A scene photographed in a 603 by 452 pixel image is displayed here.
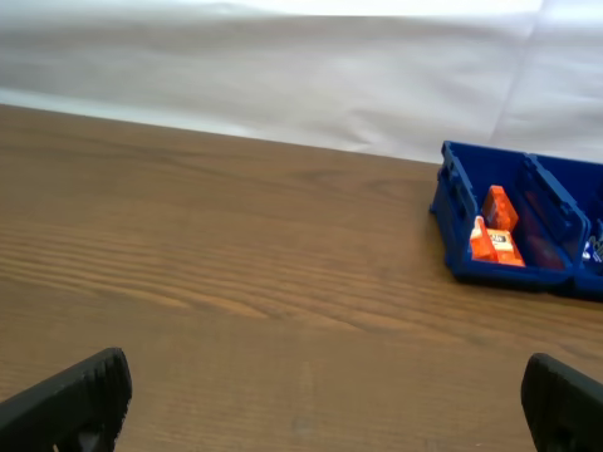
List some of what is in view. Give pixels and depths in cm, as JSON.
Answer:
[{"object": "tray", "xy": [553, 256], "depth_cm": 36.2}]

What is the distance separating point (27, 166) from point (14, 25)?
0.753 ft

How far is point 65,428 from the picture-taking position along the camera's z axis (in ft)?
0.265

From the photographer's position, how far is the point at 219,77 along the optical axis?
574mm

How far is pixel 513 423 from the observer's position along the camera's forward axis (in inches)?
10.34

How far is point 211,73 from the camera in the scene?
0.572 meters

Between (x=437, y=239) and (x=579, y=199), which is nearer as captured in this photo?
(x=437, y=239)

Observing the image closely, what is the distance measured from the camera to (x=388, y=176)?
1.816 ft

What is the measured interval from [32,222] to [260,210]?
0.222m

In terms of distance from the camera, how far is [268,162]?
0.555 metres

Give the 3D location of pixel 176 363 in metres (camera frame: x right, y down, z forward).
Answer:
(-0.086, 0.095, 0.284)

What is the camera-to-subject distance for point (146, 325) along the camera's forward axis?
1.013 ft

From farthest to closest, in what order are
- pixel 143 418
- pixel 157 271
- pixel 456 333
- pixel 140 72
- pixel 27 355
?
pixel 140 72 → pixel 157 271 → pixel 456 333 → pixel 27 355 → pixel 143 418

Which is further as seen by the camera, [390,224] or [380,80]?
[380,80]

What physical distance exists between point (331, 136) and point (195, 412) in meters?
0.438

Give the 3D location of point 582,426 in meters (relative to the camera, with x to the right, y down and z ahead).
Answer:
(0.049, 0.035, 0.068)

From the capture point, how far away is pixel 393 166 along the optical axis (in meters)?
0.582

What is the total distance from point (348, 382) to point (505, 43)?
1.515 feet
